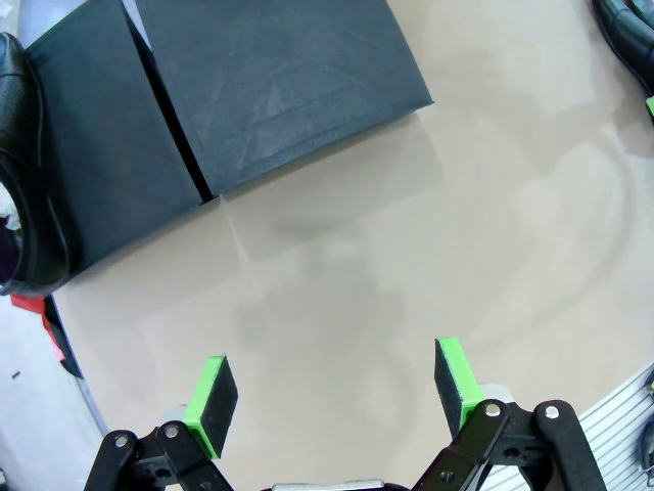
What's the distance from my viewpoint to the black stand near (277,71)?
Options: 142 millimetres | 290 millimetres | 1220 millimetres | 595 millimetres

290 millimetres

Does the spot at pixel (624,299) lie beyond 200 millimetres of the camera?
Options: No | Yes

Yes

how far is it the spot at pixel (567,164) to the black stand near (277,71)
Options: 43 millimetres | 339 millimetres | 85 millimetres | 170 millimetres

339 millimetres

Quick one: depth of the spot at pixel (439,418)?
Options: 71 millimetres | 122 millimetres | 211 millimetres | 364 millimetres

364 millimetres

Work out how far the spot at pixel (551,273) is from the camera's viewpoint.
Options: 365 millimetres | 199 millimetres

365 millimetres

